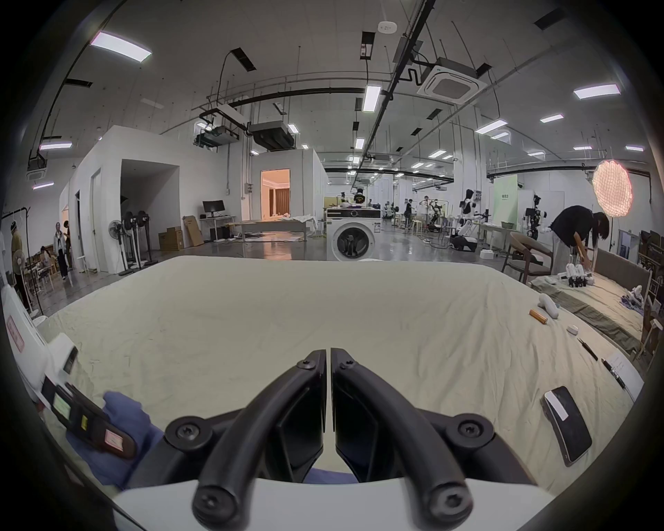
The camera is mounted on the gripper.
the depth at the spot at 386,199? 24.7 ft
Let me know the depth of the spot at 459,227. 14.3 ft
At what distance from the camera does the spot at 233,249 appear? 14.0 ft
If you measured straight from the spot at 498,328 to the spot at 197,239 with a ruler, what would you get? 20.3 ft
